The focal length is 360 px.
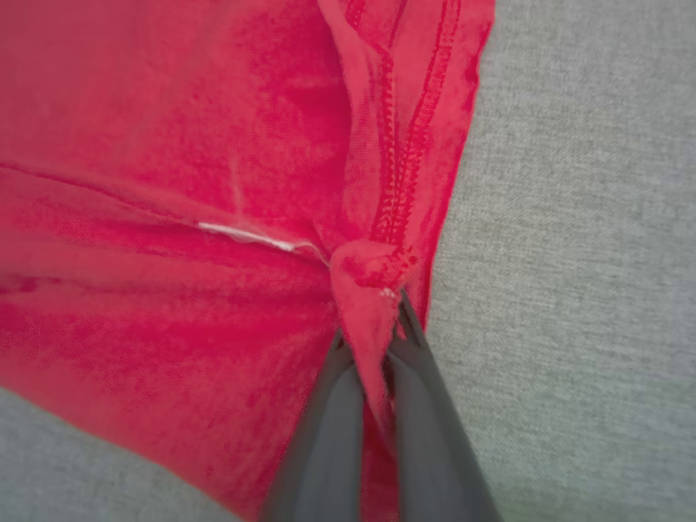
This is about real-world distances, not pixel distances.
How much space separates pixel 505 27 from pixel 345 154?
7.4cm

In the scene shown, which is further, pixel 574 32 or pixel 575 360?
pixel 574 32

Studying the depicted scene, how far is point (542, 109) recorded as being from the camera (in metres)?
0.110

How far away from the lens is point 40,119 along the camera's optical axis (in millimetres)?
130

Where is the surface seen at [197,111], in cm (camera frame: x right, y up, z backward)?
(-5.0, 5.0, -12.0)

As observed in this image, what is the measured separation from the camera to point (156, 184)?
4.59 inches

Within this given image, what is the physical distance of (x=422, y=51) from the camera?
0.373 feet

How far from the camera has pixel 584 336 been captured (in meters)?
0.094

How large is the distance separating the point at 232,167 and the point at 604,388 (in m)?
0.125

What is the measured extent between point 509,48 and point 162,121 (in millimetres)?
120

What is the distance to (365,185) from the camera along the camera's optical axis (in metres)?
0.102

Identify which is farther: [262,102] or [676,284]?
[262,102]

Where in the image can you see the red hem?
(372, 275)

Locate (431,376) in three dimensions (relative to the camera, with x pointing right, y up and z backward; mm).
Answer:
(17, -23, -70)

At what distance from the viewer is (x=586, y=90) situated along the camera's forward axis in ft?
0.361

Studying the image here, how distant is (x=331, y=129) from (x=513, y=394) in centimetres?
9.5

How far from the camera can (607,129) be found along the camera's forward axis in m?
0.106

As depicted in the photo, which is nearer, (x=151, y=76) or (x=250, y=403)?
(x=250, y=403)
